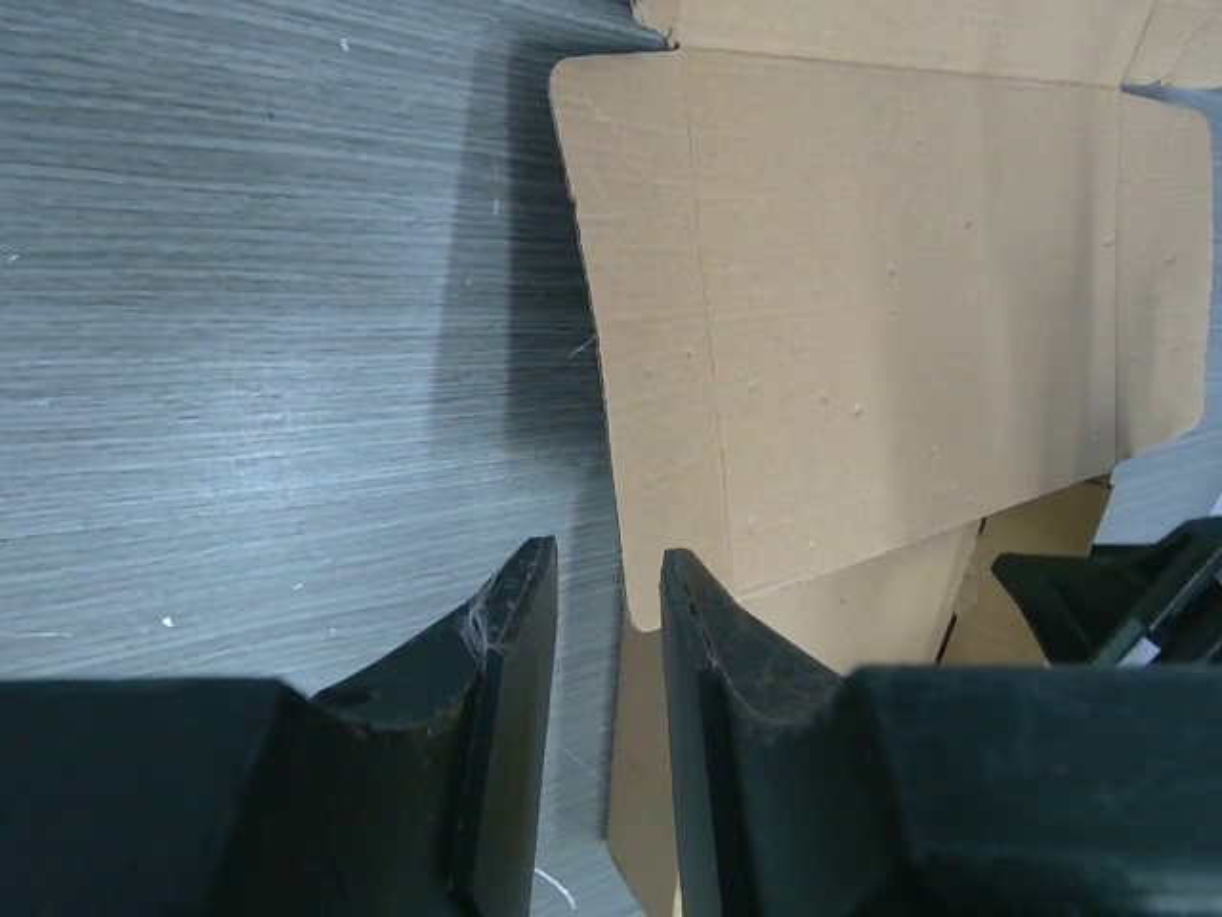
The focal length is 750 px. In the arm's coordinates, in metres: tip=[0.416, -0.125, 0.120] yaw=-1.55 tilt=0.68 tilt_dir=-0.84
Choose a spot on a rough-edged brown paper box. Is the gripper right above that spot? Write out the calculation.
Rough-edged brown paper box: at (898, 249)
Going straight down, the gripper lands at: (424, 385)
Offset right in the image ~ 0.174 m
Offset up in the image ~ 0.030 m
Image right, in the arm's axes = (cos(yaw), sin(yaw)) = (cos(-1.55), sin(-1.55)) = (0.021, -1.000)
Image up, in the arm's axes = (-sin(yaw), cos(yaw)) = (1.000, 0.021)
Move = offset right * image right + offset up * image up = 0.174 * (0.021, -1.000) + 0.030 * (1.000, 0.021) = (0.034, -0.173) m
New position = tip + move = (0.416, -0.125) + (0.034, -0.173) = (0.450, -0.298) m
Length of the move = sqrt(0.034**2 + (-0.173)**2) = 0.176 m
Lined up (within 0.02 m)? 0.176 >= 0.02, so no
